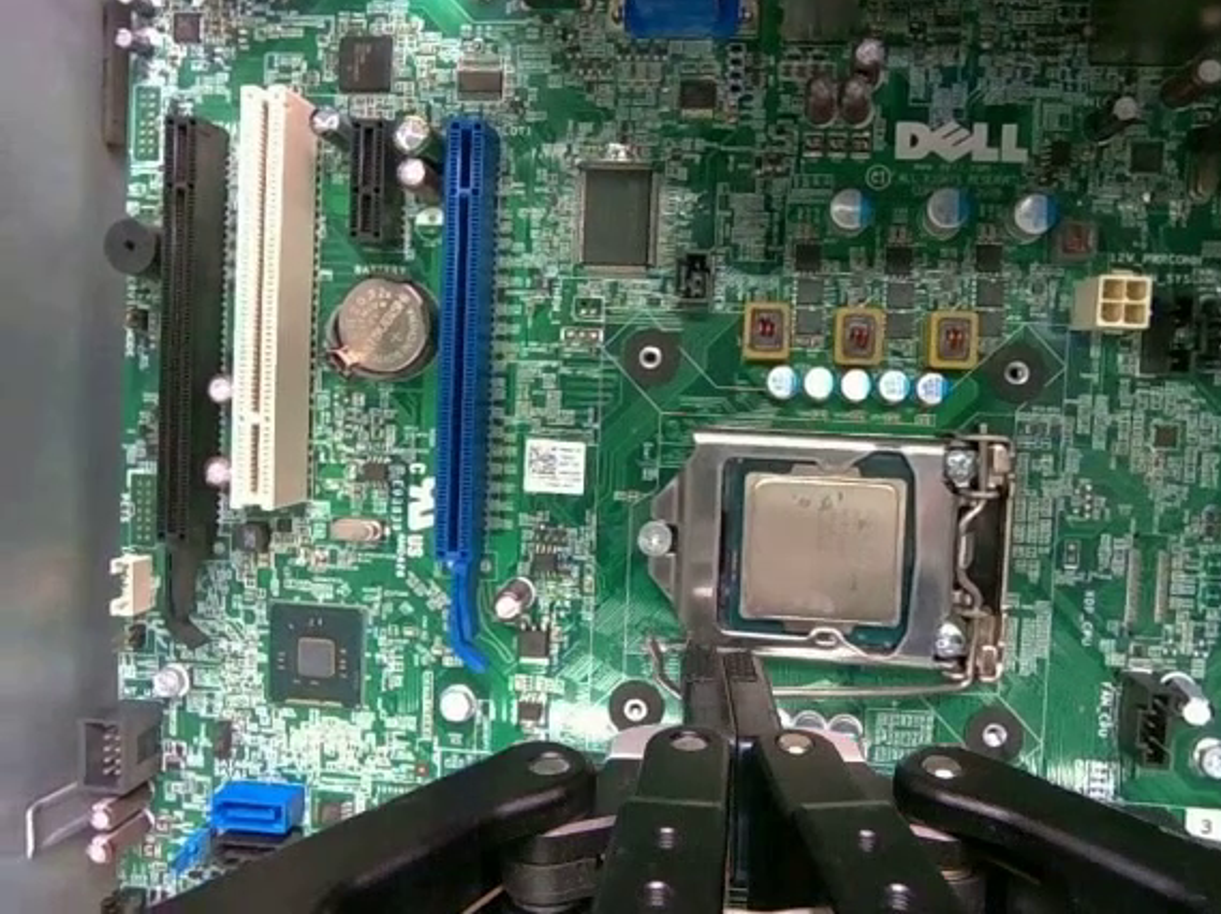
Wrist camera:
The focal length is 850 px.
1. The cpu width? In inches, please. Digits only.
1.3
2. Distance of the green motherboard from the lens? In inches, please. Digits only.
7.1
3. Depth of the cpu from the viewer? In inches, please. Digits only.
6.8
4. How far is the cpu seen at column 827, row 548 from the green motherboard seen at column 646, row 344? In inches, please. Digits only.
2.2
